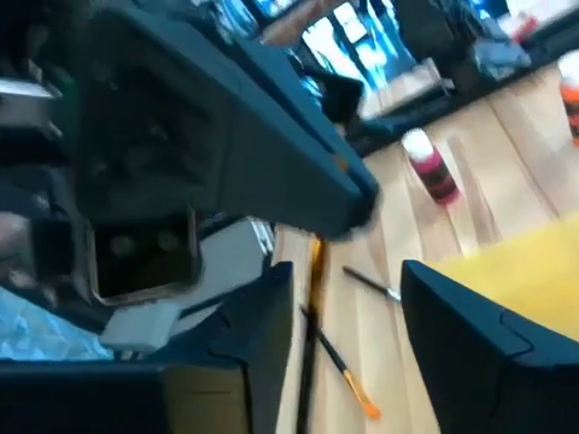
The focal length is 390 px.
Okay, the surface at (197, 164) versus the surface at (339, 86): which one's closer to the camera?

the surface at (197, 164)

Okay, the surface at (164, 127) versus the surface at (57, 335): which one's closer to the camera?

the surface at (164, 127)

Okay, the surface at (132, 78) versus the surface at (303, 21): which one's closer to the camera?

the surface at (132, 78)

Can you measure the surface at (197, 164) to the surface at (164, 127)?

~1.8 centimeters

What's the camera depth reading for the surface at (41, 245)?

~15.2 centimeters

